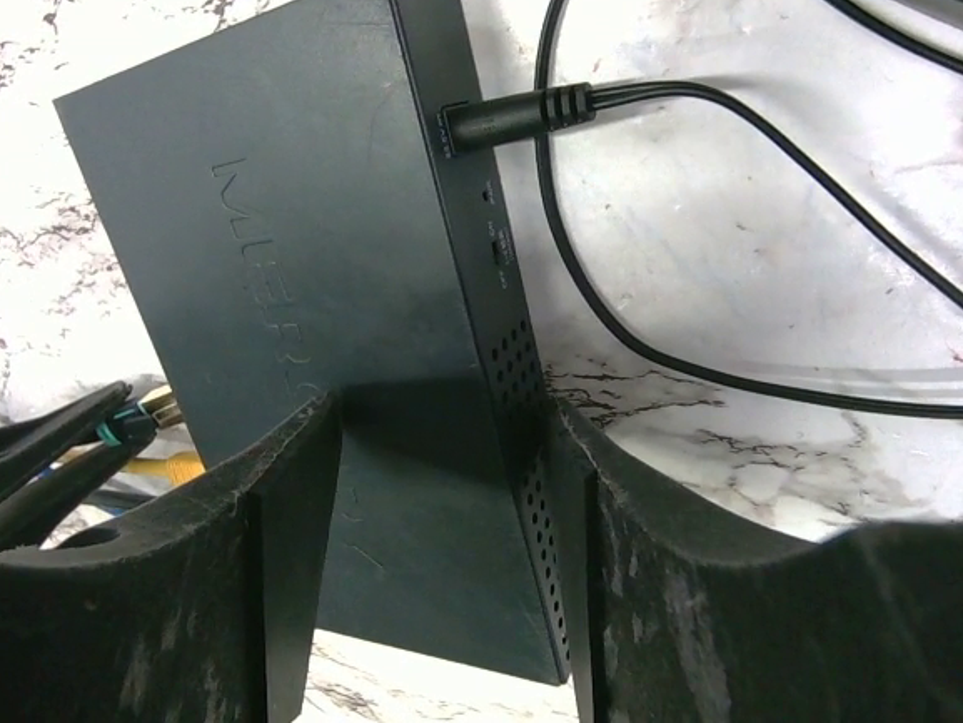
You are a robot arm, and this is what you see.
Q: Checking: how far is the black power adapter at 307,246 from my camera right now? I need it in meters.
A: It's roughly 0.14 metres from the lens.
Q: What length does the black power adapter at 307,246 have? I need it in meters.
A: Probably 0.15 metres.
